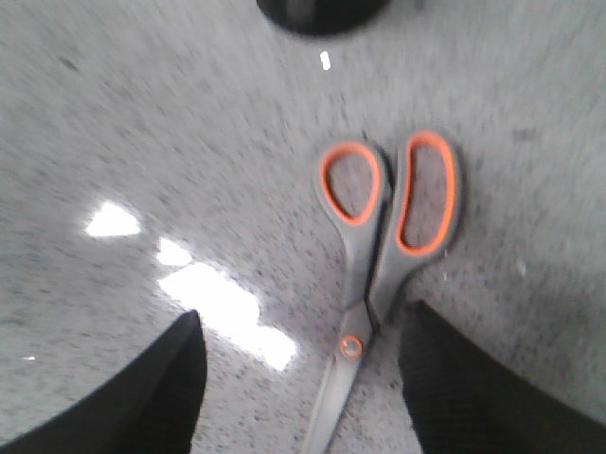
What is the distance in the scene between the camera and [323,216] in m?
0.256

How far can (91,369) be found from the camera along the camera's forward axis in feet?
0.836

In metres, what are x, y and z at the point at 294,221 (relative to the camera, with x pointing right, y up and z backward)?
(-0.007, -0.003, -0.257)

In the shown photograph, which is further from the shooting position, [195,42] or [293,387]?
[195,42]

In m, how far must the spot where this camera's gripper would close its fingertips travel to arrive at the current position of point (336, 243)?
0.138

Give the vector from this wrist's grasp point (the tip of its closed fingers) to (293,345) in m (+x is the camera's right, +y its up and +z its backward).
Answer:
(-0.008, -0.037, -0.130)

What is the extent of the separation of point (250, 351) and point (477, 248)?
133 mm

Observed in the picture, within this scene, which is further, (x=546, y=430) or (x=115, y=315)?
(x=115, y=315)

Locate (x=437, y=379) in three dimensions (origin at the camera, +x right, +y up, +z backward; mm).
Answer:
(26, -32, -91)

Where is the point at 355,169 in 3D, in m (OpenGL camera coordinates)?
(0.027, 0.026, -0.258)

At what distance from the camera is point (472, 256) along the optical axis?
24.6 cm

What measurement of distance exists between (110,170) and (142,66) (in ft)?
0.215

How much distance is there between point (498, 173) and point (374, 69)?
0.090 meters

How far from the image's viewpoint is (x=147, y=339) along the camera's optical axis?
0.254 metres

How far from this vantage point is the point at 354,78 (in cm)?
26.7

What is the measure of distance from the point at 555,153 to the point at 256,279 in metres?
0.175

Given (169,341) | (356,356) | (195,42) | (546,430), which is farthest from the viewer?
(195,42)

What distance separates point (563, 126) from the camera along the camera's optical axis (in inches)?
9.92

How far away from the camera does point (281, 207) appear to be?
10.18 inches

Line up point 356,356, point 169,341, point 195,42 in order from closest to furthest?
point 169,341 → point 356,356 → point 195,42

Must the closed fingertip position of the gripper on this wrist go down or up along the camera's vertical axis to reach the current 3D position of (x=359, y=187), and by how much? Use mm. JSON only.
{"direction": "up", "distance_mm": 48}

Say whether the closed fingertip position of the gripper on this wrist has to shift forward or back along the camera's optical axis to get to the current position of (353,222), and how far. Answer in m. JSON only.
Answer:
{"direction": "forward", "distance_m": 0.132}

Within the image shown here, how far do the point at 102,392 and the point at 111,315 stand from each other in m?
0.194

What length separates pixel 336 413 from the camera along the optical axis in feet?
0.786

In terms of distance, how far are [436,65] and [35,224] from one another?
0.247 meters

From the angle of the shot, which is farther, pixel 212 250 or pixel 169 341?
pixel 212 250

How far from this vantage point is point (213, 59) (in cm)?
27.6
